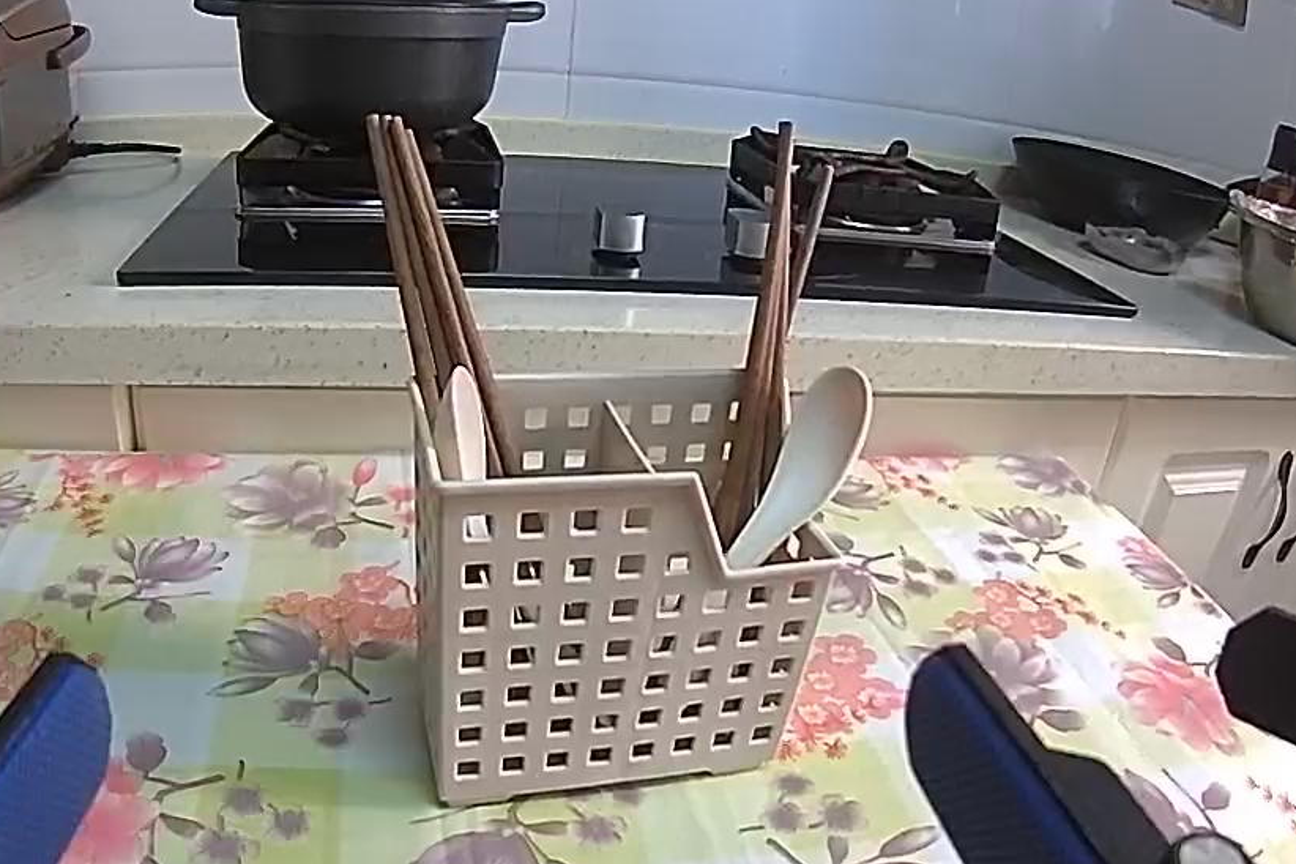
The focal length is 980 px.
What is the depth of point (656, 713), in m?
0.350
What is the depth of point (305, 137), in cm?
77.0
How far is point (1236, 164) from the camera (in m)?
1.213
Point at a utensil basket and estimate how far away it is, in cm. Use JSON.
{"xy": [587, 636], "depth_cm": 32.4}
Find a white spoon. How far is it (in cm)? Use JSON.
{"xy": [831, 415], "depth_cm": 35.8}
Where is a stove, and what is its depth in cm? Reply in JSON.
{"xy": [289, 208], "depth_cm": 74.6}
